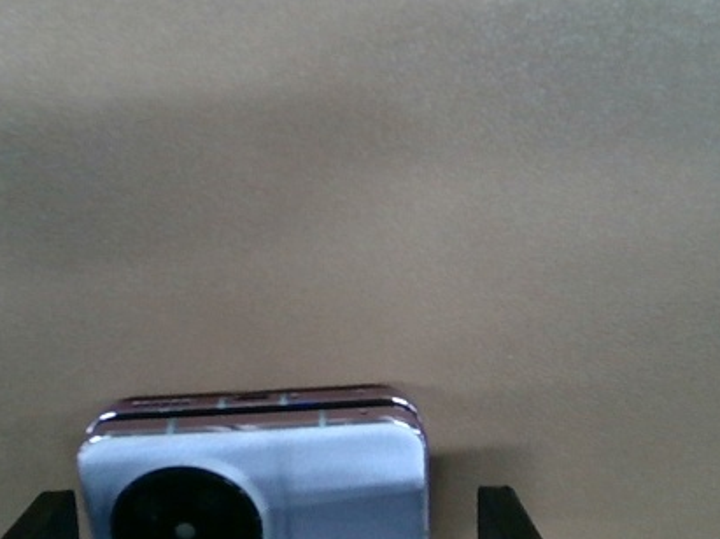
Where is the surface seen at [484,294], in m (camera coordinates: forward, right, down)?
(0.145, 0.026, 0.005)

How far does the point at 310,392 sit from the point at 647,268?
0.076m

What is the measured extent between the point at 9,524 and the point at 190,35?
0.394ft

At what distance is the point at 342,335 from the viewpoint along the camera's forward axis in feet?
0.480

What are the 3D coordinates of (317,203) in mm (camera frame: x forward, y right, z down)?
(137, -9, -13)

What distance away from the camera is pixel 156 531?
13.8cm

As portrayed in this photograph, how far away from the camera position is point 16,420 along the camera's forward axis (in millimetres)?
148

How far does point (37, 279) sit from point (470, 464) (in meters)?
0.104

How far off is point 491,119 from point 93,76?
0.078m

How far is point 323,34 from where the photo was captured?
127mm

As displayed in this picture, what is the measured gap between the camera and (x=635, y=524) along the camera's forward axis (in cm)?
16.5

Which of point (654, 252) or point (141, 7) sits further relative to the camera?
point (654, 252)

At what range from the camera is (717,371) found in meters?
0.153

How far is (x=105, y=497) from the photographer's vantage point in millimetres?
137

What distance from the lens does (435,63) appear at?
13.0 cm

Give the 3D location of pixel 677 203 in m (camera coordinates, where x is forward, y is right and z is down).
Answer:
(0.141, 0.065, -0.013)

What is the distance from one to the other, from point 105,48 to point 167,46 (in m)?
0.012

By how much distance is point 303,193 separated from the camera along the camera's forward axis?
0.447ft

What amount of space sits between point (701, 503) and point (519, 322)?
2.58 inches
